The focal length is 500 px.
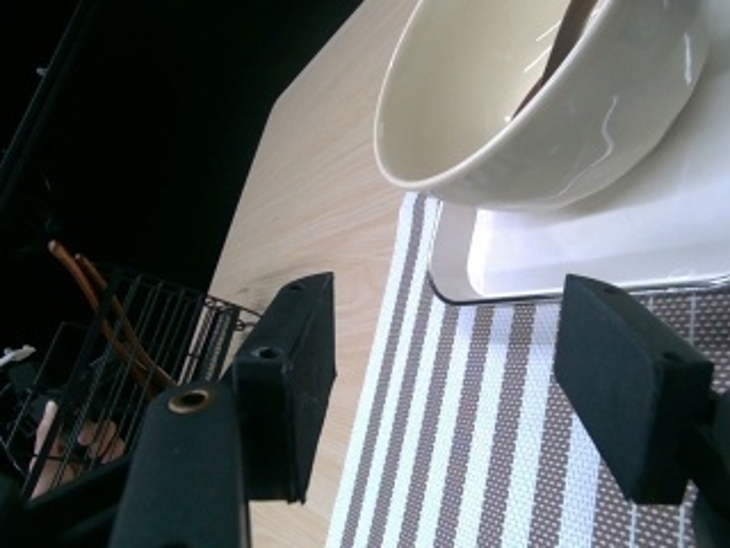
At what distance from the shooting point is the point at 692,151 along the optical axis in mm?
148

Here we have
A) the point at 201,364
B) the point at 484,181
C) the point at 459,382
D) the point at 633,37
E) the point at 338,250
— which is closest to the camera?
the point at 633,37

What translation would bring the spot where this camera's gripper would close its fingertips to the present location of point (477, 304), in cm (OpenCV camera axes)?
(2.7, 0.5, 7.6)

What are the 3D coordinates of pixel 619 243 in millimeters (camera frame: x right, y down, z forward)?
(86, -10, 161)

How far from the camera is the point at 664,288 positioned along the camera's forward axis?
0.453 ft

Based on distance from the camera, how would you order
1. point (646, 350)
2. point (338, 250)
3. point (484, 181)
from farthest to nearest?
point (338, 250) > point (484, 181) > point (646, 350)

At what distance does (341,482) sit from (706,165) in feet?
0.72

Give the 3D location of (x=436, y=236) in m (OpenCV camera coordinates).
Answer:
(0.033, -0.017, 0.227)

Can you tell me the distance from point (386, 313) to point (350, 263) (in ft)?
0.25

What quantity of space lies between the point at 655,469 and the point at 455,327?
0.508 feet

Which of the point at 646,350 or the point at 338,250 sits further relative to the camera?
the point at 338,250

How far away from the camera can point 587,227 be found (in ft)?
0.57

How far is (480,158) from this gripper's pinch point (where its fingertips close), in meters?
0.04

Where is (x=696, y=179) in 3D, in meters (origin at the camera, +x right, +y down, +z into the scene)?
(0.102, -0.029, 0.144)

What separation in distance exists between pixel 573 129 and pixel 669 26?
3.4 cm

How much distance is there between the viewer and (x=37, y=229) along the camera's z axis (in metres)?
1.12

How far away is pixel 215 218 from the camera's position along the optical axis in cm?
130.8

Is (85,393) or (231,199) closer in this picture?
(85,393)

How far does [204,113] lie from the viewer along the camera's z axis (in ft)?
4.29

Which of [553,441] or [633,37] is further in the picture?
[553,441]

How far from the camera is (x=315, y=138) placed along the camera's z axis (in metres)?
0.53

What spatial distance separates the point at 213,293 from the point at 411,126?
0.56m

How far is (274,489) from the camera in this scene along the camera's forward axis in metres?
0.08

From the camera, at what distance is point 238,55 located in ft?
4.46

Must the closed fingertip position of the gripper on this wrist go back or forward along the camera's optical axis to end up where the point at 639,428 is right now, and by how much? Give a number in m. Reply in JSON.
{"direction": "back", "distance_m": 0.041}

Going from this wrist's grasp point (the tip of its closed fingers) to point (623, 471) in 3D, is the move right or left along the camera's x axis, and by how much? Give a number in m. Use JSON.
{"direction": "right", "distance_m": 0.024}

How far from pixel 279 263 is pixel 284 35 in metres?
1.16
